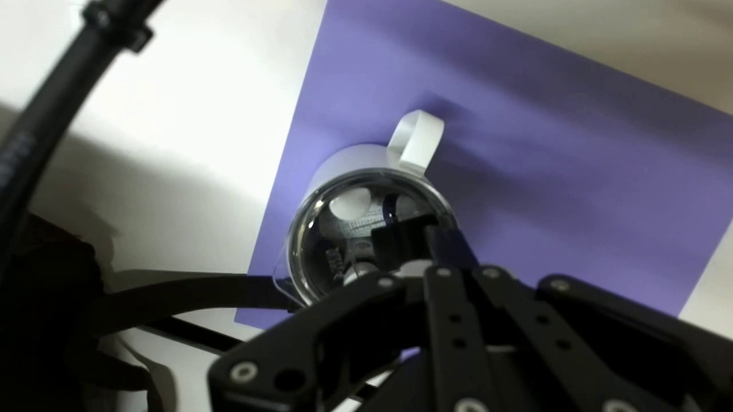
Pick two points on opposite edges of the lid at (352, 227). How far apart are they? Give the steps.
Real size ~ 7.9 cm
Edges: (285, 258), (434, 190)
Apparent size = sqrt((434 - 285)**2 + (258 - 190)**2) = 164 px
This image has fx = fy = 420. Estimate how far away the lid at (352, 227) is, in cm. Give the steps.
Depth = focal length * real size / apparent size = 420 * 7.9 / 164 = 20.2 cm
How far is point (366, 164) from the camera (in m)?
0.204
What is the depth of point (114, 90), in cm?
27.2
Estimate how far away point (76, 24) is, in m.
0.260
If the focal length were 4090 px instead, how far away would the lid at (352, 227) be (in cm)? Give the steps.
Depth = focal length * real size / apparent size = 4090 * 7.9 / 164 = 197.0 cm
